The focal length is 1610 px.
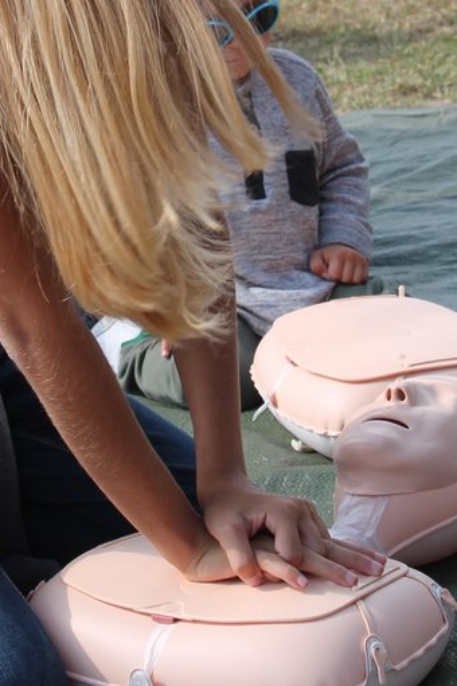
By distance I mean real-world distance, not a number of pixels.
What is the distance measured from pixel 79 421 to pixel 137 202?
0.81 ft

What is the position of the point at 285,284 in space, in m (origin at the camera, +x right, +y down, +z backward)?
(0.09, -0.09, -2.53)

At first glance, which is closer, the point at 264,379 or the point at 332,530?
the point at 332,530

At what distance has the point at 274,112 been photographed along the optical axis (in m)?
2.52

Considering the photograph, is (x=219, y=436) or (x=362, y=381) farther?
(x=362, y=381)

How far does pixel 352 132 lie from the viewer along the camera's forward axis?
12.1 feet

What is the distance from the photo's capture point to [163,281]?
149 centimetres

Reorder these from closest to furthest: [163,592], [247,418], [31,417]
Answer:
1. [163,592]
2. [31,417]
3. [247,418]

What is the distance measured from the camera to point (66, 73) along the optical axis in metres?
1.40

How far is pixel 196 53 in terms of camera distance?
144 cm

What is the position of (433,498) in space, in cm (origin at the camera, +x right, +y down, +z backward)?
(24, 18, -186)

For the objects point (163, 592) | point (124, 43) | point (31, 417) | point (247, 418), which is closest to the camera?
point (124, 43)

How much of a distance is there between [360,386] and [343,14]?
3017 mm

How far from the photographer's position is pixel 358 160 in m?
2.66

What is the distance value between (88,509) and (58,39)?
2.44 feet

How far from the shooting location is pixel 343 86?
4.17 m

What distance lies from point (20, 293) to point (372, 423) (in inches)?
21.6

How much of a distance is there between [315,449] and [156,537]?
617 mm

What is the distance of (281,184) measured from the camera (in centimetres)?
254

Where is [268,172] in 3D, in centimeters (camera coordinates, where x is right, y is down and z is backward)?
(6, -27, -253)

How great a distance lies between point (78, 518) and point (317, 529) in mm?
407

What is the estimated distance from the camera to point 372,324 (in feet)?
7.26

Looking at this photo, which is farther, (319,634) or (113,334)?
(113,334)
